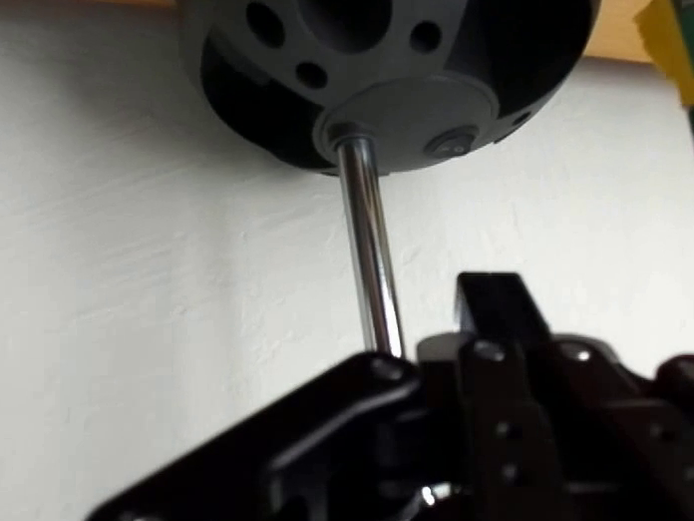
1. Do you think point (490, 266) or point (461, 48) is closer to the camera?
a. point (461, 48)
b. point (490, 266)
a.
2. How far is point (387, 147) from me, looking through this camera?
a. 115.4 centimeters
b. 56.2 centimeters
c. 27.3 centimeters
d. 237.1 centimeters
c.
3. How far would I have to move to get from point (387, 147) to point (306, 268) in a straight line?
a. 2.6 centimeters
b. 8.8 centimeters
c. 1.4 centimeters
d. 4.8 centimeters
b.
4. Depth estimate for point (213, 359), please.
a. 66.6 centimeters
b. 31.1 centimeters
c. 142.7 centimeters
d. 305.6 centimeters
b.
5. Please determine whether point (367, 214) is closer to the camera than point (306, 268).
a. Yes
b. No
a.
